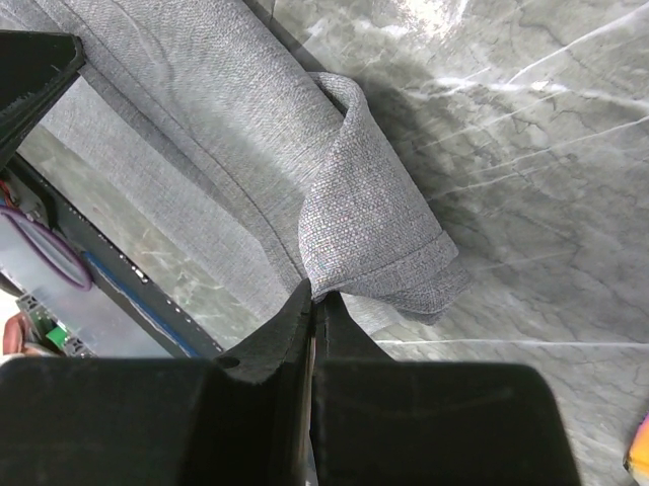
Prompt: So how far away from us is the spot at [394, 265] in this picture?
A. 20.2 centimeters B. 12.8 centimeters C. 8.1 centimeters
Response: B

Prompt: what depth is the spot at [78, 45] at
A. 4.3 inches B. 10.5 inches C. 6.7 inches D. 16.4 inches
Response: C

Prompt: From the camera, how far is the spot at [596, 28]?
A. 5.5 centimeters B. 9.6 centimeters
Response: B

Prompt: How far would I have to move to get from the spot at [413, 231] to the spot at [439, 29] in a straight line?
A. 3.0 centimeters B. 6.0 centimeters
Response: B

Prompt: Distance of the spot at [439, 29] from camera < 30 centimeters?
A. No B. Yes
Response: B

